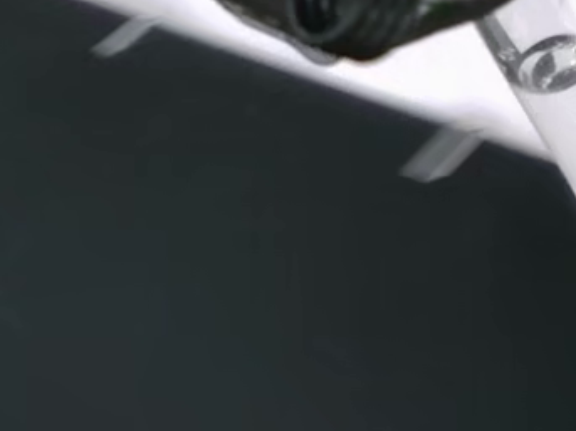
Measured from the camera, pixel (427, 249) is 51.2 centimeters away.
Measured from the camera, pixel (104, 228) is 57.5 centimeters away.
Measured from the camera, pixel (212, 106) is 63.4 centimeters away.
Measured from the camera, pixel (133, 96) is 66.0 centimeters away.
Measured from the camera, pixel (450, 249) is 50.9 centimeters away.
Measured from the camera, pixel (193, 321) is 51.1 centimeters away.
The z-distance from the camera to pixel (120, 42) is 70.9 centimeters.
